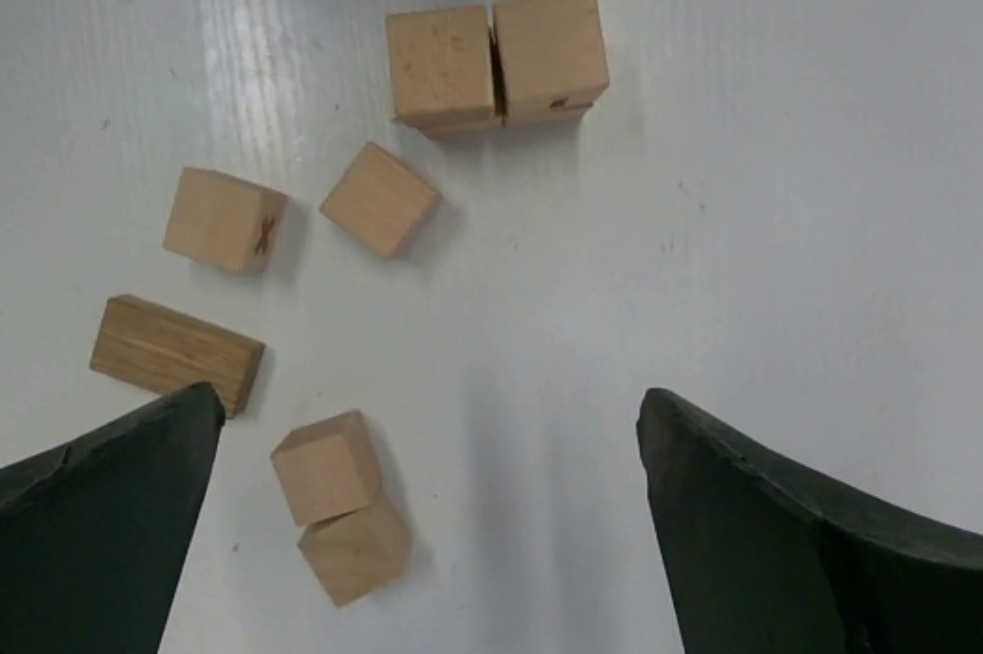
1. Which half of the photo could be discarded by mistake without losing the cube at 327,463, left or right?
right
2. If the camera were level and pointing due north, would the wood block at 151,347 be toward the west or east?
west
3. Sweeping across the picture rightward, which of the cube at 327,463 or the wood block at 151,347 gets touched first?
the wood block
